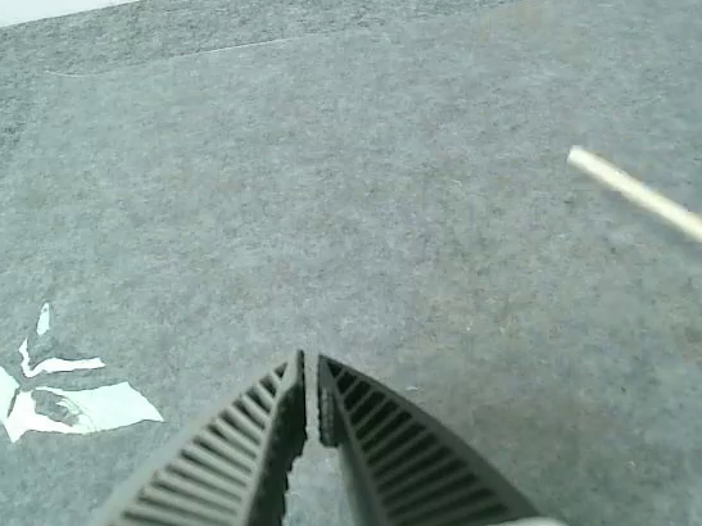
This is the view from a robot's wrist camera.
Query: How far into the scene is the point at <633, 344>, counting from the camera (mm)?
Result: 203 mm
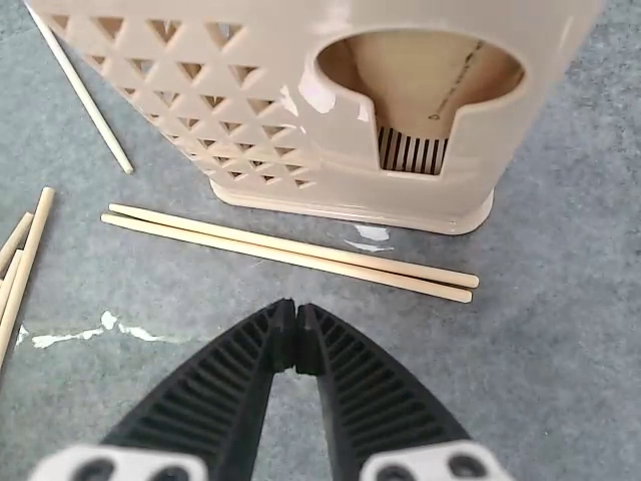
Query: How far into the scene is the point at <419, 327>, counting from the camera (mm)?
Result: 207 mm
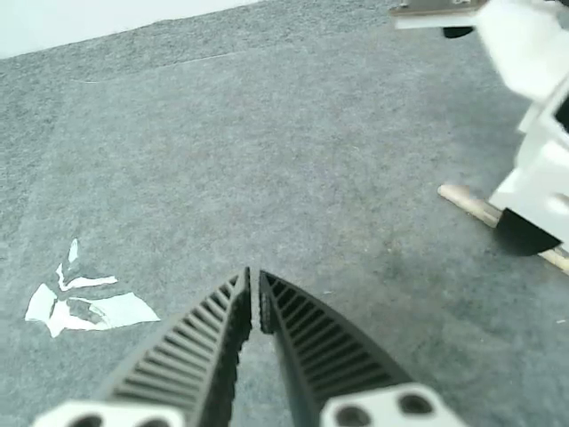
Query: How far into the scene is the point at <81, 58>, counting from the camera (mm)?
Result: 286 mm
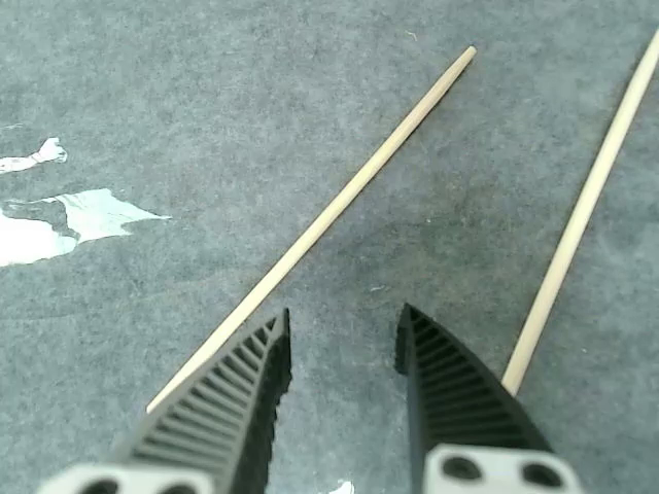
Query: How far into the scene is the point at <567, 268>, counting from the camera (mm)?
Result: 158 mm
